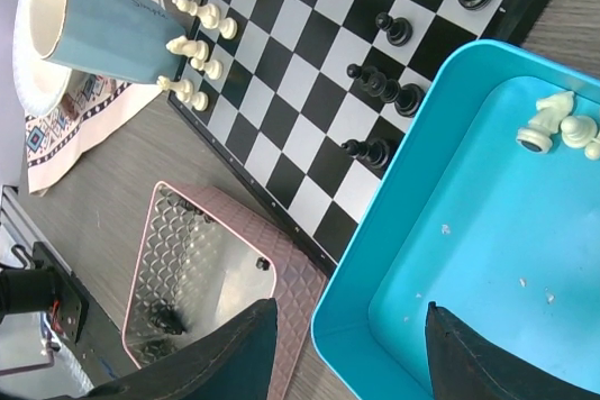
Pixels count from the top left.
With the gripper at the image centre, which of its sides is more likely to bump the black chessmen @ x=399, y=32, right or left?
Options: right | left
right

Which side edge, left or right, could the black chessmen reach with the shorter sideways trip?
Options: left | right
right

